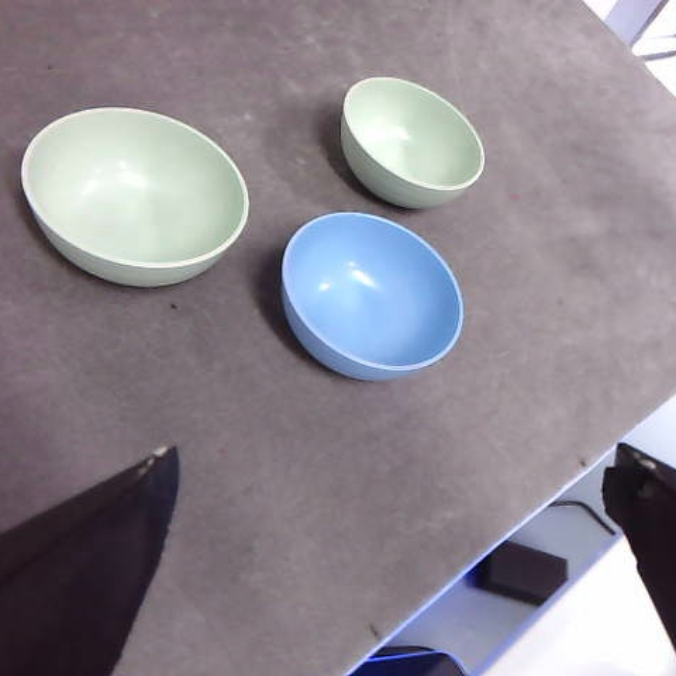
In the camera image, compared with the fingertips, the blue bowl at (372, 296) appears higher.
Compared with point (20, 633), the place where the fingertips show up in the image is higher.
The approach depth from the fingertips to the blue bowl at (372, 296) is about 14.9 inches.
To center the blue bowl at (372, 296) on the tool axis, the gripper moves 0.7 inches left and 3.0 inches down.
